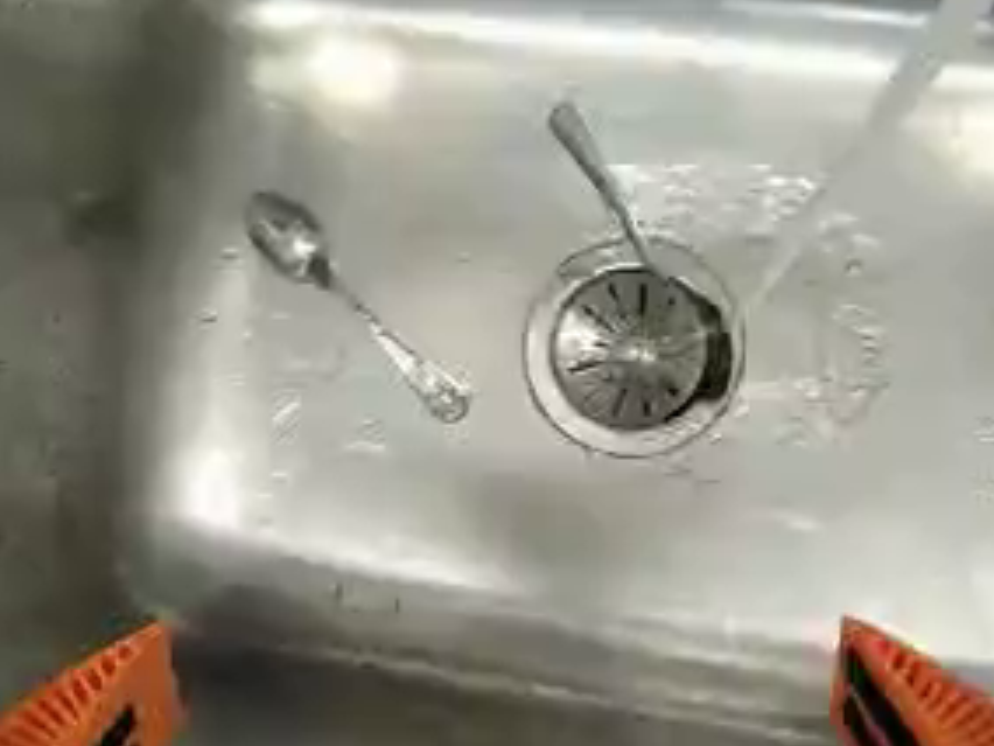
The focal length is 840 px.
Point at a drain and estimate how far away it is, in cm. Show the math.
Position in the image: (631, 344)
Edge pixels: (526, 348), (736, 348)
Span in pixels = 736 − 526 = 210 px
Actual span ≈ 10.8 cm
Distance = focal length × actual span / span in pixels = 840 × 10.8 / 210 = 43.2 cm
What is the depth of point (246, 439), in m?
0.442
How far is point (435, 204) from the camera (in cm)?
43.9
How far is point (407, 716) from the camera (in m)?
0.369
